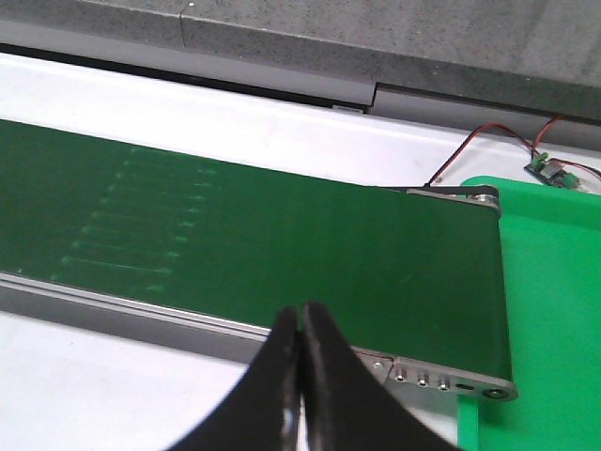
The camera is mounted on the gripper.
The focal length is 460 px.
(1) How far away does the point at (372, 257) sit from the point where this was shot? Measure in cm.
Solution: About 35.4 centimetres from the camera.
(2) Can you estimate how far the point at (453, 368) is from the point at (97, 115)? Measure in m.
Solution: It's about 0.461 metres.
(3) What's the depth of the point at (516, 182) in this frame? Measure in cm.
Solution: The point at (516, 182) sits about 46.5 centimetres away.
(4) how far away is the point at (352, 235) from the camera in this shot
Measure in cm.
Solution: About 36.6 centimetres.
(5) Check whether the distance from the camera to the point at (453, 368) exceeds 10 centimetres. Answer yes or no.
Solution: yes
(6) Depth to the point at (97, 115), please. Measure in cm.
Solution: The point at (97, 115) sits about 53.9 centimetres away.
